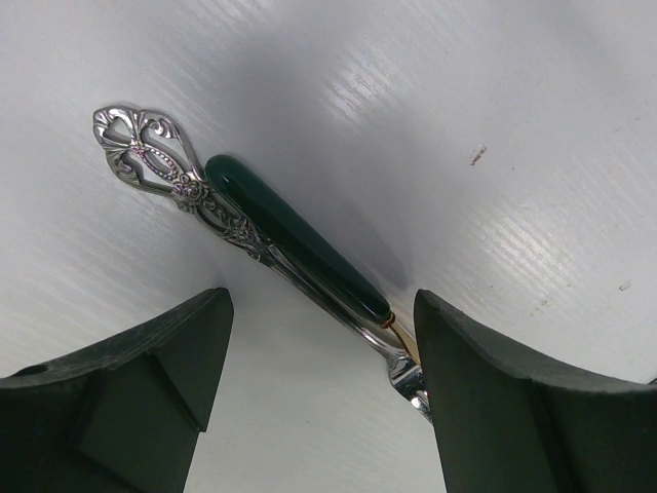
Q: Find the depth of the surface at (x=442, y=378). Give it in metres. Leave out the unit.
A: 0.106
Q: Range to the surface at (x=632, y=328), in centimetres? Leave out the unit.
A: 17.4
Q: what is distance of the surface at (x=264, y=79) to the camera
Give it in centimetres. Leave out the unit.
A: 11.9
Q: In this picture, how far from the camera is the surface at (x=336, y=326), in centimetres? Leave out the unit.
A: 15.9
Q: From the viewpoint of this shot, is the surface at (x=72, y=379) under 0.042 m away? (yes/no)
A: no
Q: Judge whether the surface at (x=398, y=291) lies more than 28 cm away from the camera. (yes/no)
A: no
